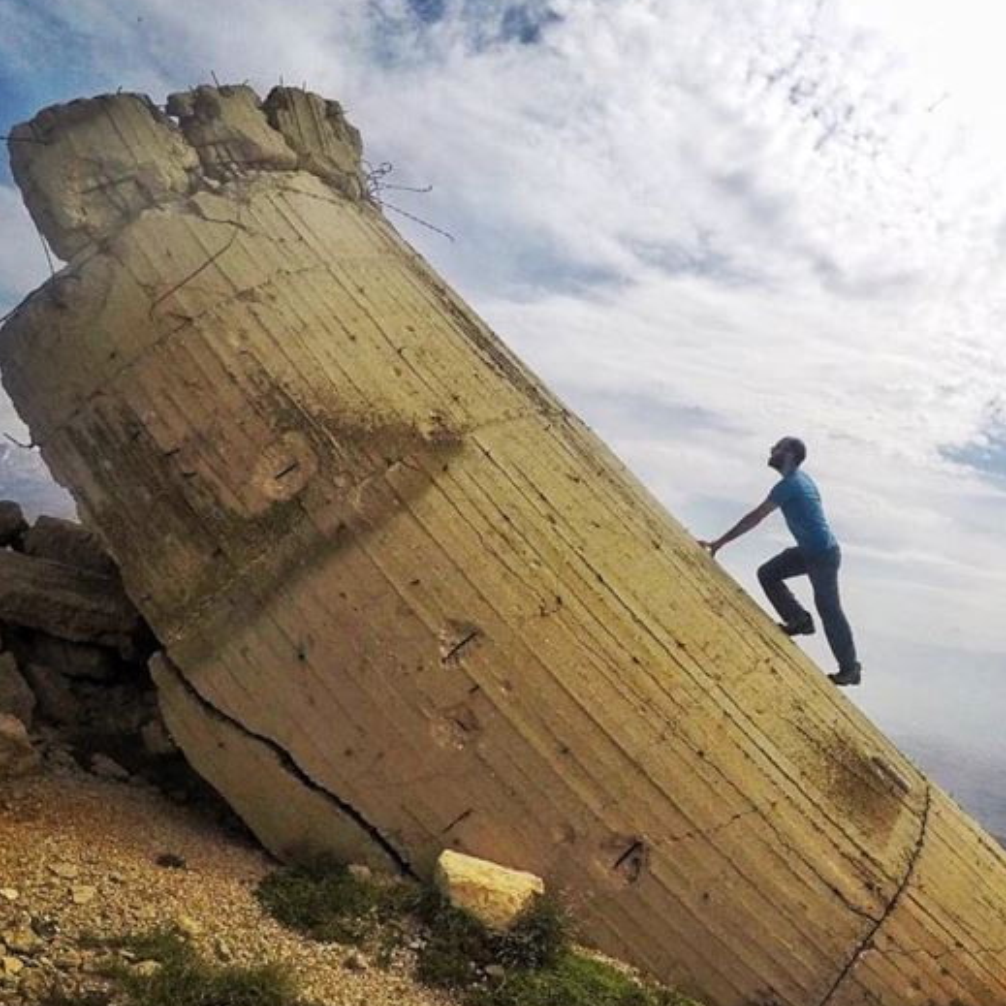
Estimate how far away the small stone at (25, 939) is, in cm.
488.3
